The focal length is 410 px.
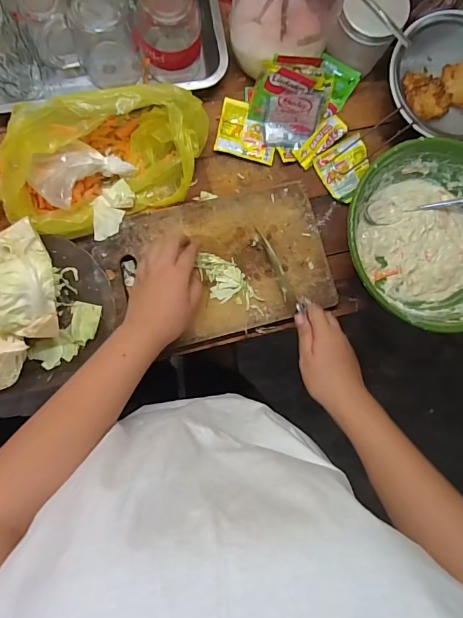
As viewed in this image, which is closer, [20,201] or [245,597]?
[245,597]

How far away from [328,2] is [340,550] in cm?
53.0

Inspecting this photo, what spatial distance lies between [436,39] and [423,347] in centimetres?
96.1

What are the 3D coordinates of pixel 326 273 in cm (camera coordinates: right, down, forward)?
(12.9, -5.0, 55.7)

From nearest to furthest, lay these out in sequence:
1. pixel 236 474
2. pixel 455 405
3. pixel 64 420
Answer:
pixel 236 474 → pixel 64 420 → pixel 455 405

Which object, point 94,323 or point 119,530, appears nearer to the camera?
point 119,530

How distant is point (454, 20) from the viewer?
1.743ft

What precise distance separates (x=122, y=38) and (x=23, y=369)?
0.451 m

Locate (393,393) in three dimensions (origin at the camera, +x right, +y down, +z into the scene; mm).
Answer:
(522, 264, 1364)

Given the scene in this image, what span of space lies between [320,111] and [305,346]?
1.019 feet

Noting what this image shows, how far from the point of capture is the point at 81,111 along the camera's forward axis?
0.442 m

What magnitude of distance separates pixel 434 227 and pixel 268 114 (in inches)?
11.03

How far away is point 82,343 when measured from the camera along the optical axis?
1.651ft

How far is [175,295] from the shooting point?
1.531 ft

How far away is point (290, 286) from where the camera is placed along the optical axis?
554 millimetres

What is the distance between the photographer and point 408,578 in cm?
21.9

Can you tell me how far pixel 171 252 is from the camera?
480 mm

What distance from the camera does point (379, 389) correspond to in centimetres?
137.7

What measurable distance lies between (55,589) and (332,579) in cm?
13.2

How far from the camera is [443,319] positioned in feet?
1.757

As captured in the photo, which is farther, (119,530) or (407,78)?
(407,78)

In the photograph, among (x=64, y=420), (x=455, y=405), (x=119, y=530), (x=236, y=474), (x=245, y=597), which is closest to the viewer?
(x=245, y=597)

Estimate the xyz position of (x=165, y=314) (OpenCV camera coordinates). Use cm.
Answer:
(-7.2, 0.4, 45.6)
